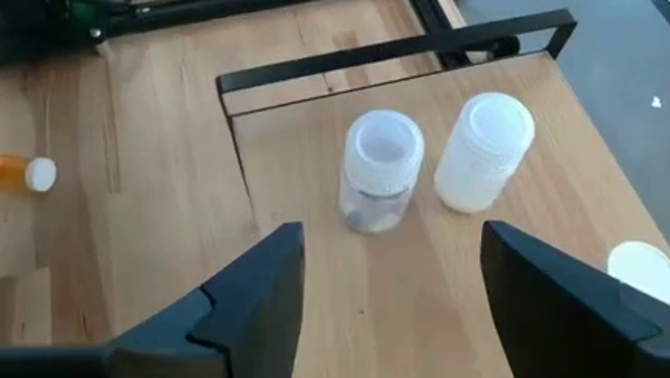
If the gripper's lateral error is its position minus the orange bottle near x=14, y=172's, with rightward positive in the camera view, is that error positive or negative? Positive
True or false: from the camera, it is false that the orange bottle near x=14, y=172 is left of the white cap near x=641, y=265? False
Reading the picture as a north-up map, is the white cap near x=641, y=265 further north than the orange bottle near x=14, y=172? No
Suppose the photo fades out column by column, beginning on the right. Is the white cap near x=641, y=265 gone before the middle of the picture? Yes
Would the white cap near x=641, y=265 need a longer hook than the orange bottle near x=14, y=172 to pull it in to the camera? No
